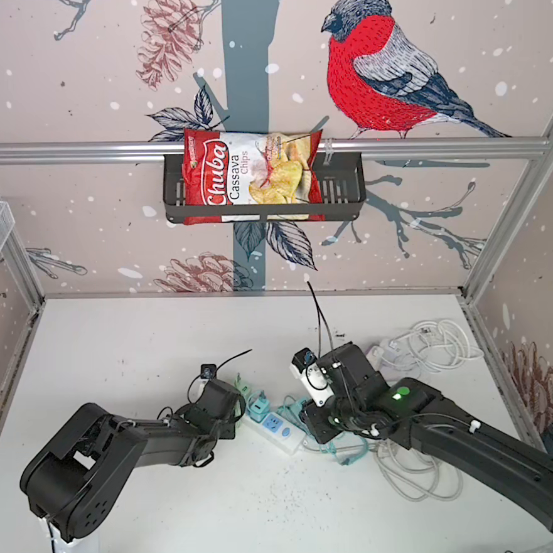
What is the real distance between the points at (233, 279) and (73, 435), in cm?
81.1
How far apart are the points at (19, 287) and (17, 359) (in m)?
0.199
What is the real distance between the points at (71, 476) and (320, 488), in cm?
55.1
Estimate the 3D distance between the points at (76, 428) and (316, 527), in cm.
52.3
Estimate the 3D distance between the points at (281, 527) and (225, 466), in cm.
16.0
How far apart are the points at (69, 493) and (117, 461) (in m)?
0.058
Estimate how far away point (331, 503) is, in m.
0.878
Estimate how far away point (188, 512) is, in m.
0.867
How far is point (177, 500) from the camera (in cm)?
88.5
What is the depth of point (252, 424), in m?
0.958
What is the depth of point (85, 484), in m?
0.493
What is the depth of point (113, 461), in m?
0.505
